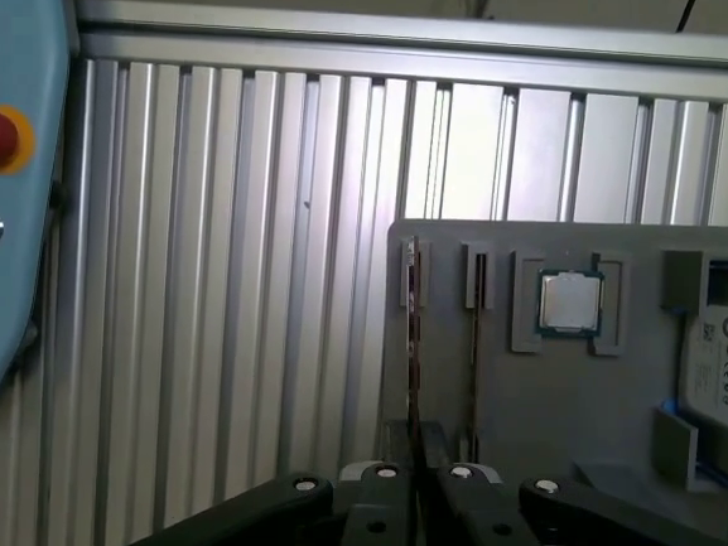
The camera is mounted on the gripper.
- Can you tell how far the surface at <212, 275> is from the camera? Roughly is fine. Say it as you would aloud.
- thirty-one centimetres
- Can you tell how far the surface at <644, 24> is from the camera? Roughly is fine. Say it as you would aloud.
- twenty-nine centimetres
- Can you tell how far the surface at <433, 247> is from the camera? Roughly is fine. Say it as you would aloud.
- twenty-nine centimetres
